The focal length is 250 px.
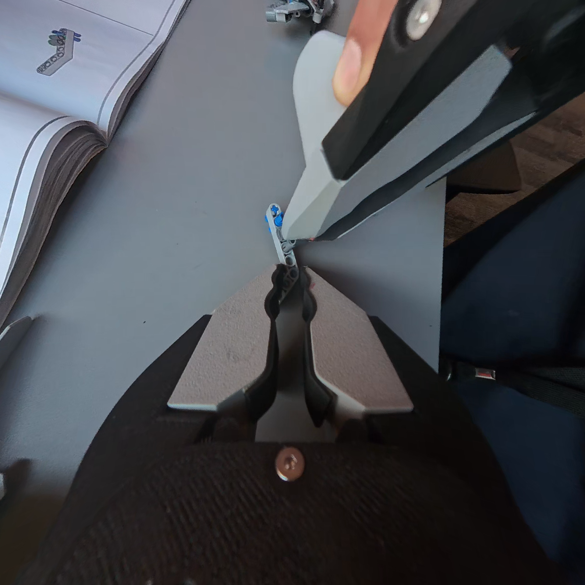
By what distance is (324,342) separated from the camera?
3.30 inches

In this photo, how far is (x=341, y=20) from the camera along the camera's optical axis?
224 millimetres

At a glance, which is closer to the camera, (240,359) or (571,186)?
(240,359)

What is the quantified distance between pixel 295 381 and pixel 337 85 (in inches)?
5.17

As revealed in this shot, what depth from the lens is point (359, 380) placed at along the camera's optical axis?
0.07 metres

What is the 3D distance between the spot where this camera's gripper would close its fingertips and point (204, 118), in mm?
123

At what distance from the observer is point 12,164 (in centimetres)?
11.3

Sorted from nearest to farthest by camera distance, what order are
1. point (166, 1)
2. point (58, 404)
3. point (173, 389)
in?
point (173, 389) → point (58, 404) → point (166, 1)

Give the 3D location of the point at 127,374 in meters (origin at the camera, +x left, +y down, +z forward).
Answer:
(0.084, 0.041, 0.124)

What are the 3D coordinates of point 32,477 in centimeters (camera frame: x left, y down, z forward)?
(11.4, 8.1, 10.8)

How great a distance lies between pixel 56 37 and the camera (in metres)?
0.15

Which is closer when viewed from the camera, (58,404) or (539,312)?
(58,404)

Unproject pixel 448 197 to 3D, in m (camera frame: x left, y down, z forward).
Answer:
(-0.244, -0.149, 0.385)

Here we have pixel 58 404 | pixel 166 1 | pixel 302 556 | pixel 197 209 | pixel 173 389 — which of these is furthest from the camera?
pixel 166 1

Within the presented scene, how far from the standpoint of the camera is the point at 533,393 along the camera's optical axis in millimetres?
185

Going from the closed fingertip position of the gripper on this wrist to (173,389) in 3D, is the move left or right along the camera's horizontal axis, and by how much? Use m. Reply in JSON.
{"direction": "left", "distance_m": 0.033}

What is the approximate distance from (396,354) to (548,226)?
23.0 centimetres

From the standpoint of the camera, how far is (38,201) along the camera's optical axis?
11.8 cm

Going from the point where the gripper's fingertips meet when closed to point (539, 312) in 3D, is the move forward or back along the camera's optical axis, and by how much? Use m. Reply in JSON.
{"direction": "forward", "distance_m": 0.042}

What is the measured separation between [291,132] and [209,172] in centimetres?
7.0

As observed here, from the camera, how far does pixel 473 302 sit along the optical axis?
0.23 m

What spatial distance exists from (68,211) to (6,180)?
26mm

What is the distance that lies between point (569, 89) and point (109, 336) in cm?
20.5

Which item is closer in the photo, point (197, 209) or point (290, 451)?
point (290, 451)

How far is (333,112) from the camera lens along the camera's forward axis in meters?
0.08

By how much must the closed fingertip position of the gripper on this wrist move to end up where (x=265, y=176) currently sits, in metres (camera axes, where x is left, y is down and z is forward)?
(0.018, -0.065, 0.017)

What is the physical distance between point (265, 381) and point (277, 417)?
2.97 inches
